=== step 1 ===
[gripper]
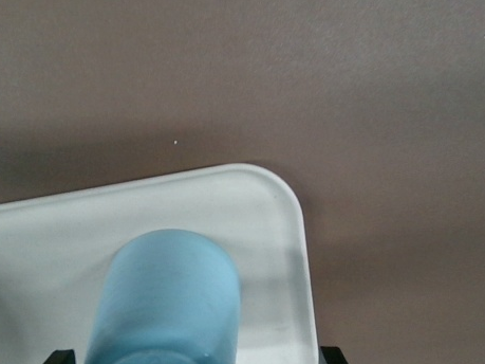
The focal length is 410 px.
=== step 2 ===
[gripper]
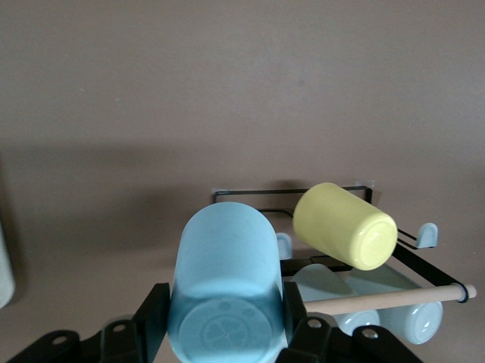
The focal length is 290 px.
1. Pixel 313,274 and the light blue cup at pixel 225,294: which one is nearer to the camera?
the light blue cup at pixel 225,294
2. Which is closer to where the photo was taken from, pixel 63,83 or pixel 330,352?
pixel 330,352
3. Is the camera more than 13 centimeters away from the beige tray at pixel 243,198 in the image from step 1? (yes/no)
yes
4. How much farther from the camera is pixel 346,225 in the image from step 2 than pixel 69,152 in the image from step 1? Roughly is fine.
7 centimeters
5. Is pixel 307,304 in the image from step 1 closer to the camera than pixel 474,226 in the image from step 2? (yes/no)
yes
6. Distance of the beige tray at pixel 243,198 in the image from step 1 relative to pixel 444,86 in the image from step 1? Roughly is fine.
about 12 centimeters
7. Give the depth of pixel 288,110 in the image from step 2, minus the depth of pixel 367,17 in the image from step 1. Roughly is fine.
18 centimeters
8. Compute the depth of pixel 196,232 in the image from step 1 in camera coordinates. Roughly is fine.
about 22 centimeters
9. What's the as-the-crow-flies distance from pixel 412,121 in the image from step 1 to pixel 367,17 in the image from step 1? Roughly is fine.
about 6 centimeters
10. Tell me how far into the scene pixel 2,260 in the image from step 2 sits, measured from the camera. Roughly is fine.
about 35 centimeters
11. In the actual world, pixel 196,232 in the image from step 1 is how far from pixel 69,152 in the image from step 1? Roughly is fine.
about 8 centimeters
